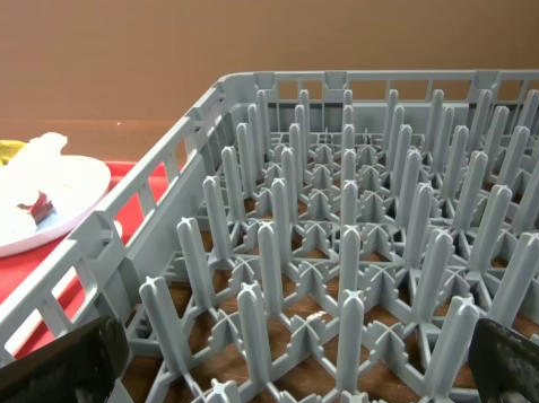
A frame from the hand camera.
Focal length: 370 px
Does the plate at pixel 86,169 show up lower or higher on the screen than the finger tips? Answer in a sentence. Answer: The plate at pixel 86,169 is higher in the camera image.
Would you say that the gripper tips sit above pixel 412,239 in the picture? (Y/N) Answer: N.
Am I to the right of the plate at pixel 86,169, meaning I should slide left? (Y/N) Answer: Y
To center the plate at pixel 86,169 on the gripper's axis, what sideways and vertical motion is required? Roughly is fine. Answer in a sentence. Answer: Aligning the claw with the plate at pixel 86,169 in the end effector's frame takes 26 cm left and 8 cm down.
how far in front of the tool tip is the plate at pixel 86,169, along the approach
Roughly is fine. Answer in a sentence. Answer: The remaining forward travel before the fingers are even with the plate at pixel 86,169 is 34 cm.
